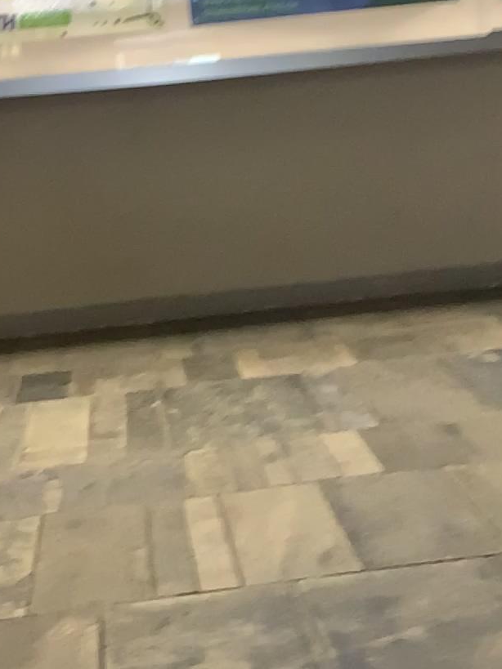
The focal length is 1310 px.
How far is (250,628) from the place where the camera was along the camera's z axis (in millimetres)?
1771

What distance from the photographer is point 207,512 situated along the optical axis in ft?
7.44

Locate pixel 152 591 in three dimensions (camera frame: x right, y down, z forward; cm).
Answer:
(-15, 38, 193)

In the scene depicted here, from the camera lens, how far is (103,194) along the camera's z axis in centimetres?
402

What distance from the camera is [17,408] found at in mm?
3132

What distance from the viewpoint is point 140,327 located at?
13.3 ft

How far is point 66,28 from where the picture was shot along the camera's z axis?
3.87 m

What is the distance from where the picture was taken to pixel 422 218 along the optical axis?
4.14 metres

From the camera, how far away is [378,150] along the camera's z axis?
13.5 feet

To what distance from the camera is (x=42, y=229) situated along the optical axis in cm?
402
